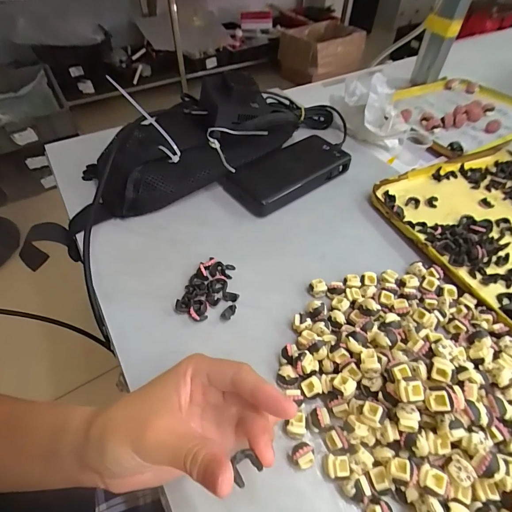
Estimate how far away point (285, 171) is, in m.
0.396
